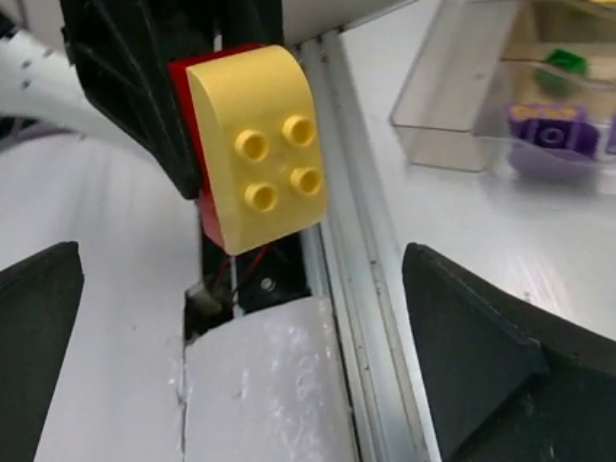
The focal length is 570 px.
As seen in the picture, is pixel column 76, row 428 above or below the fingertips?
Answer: below
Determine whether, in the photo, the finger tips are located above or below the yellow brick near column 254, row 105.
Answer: below
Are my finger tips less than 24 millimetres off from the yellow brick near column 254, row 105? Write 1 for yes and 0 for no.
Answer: 0
